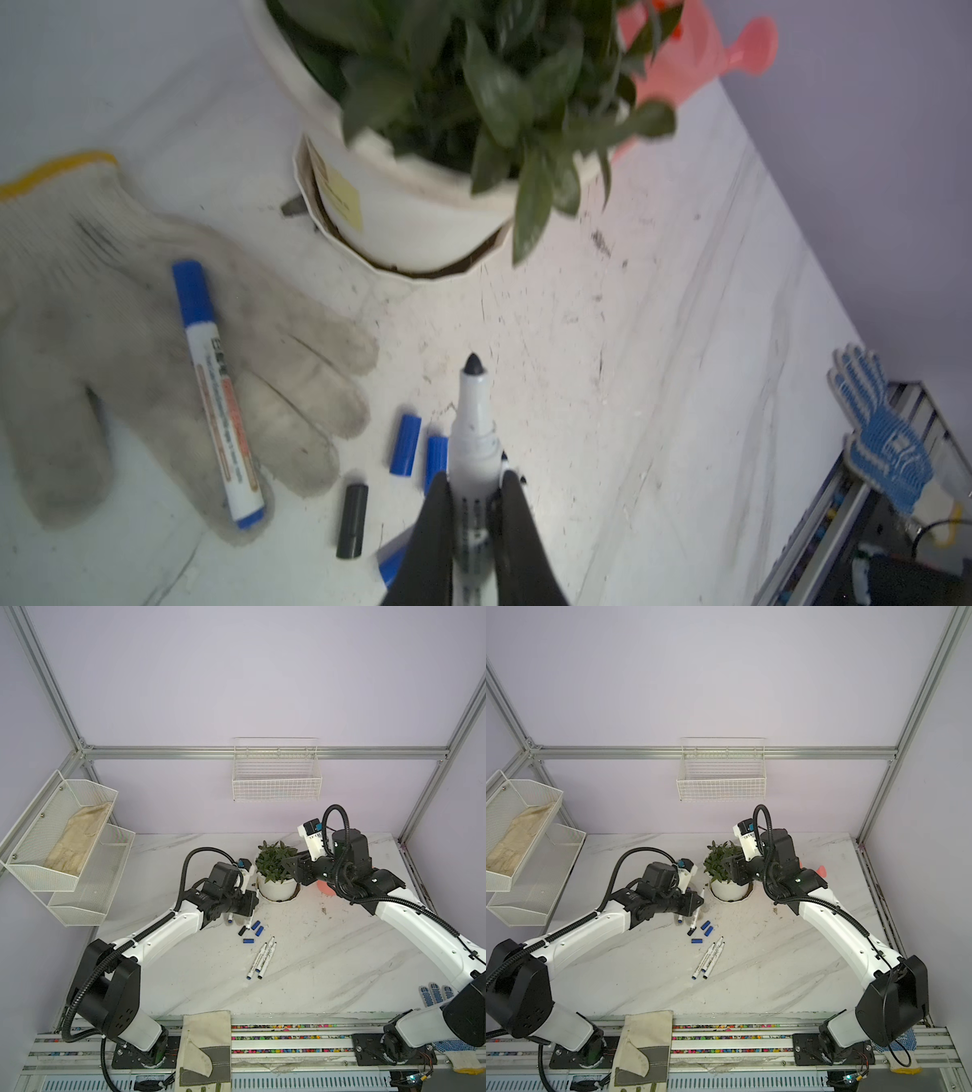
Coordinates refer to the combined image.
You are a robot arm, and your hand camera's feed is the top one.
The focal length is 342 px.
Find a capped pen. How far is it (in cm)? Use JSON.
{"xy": [218, 390], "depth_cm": 18.3}
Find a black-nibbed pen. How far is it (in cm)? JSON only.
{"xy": [474, 414], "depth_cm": 8.1}
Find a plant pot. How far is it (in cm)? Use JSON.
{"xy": [421, 220], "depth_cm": 15.8}
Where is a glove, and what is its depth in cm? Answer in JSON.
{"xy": [79, 325], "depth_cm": 17.6}
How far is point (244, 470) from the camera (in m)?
0.180
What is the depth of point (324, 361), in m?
0.217
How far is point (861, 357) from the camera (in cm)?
44.1
